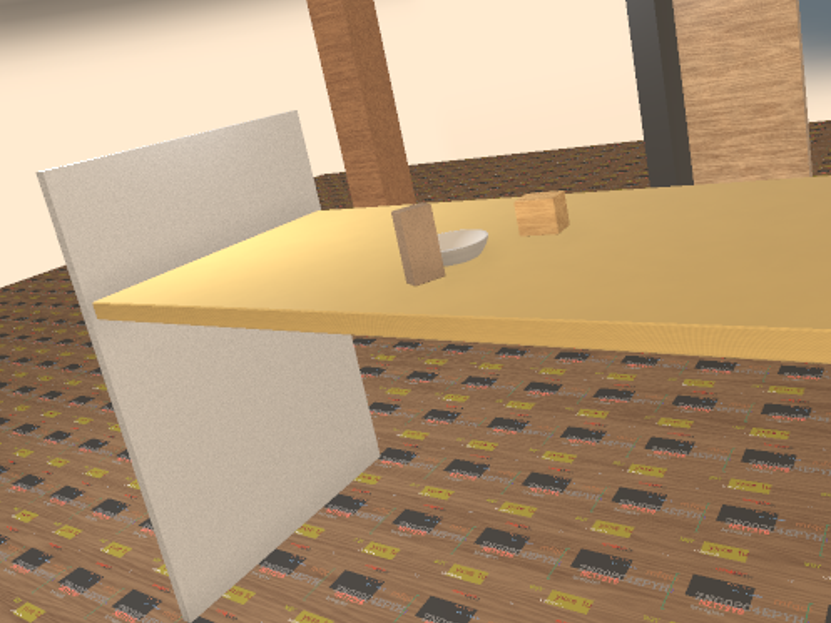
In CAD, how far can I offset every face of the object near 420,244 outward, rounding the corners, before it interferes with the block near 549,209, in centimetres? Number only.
15.8

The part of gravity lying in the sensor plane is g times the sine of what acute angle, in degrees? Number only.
72

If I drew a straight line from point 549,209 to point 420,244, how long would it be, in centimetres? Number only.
20.8

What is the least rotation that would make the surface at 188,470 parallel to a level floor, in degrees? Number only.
90

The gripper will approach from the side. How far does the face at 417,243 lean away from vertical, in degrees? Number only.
0

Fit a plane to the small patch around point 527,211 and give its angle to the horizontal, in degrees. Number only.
90

